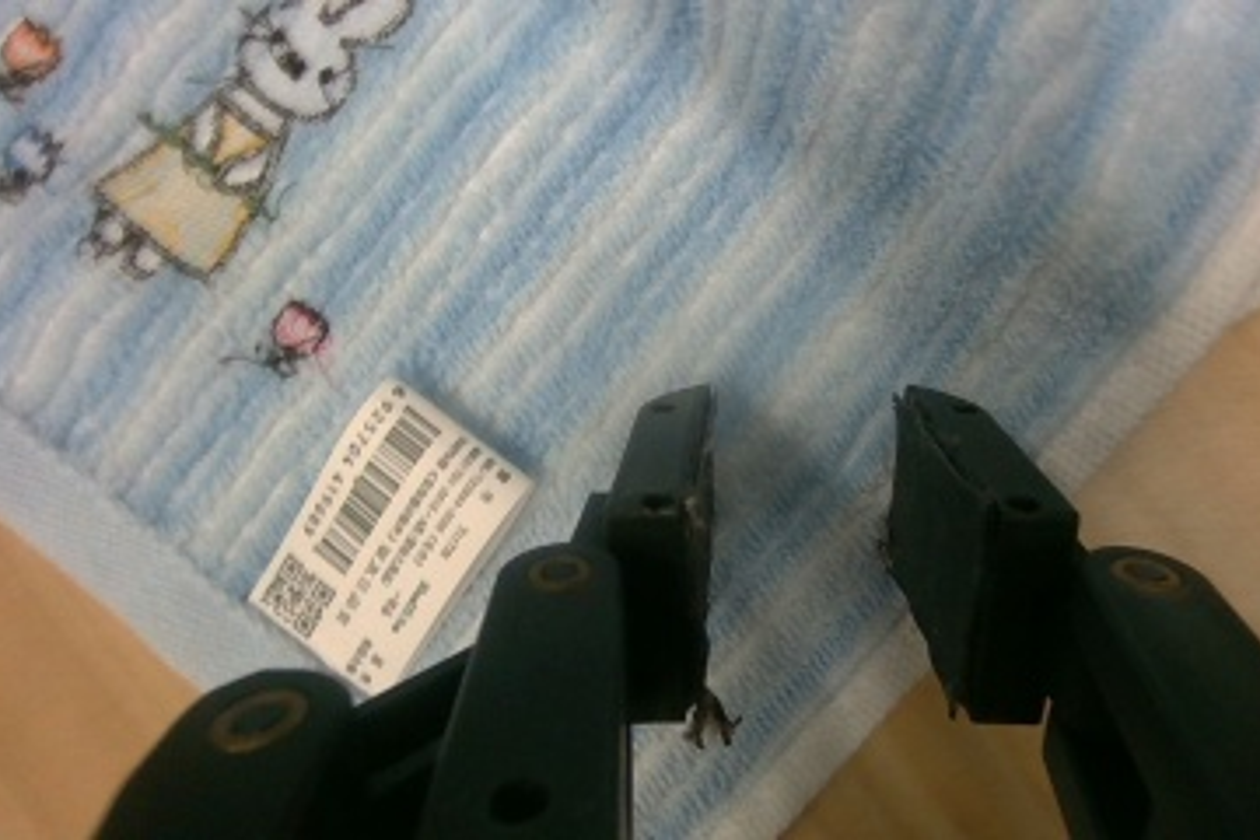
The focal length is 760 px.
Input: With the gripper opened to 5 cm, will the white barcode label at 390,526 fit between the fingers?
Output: yep
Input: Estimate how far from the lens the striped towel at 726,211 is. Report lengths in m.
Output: approximately 0.117 m
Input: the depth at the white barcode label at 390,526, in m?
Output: approximately 0.116 m
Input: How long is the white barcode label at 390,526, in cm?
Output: approximately 4.1 cm
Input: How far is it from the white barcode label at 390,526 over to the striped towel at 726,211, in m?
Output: approximately 0.071 m
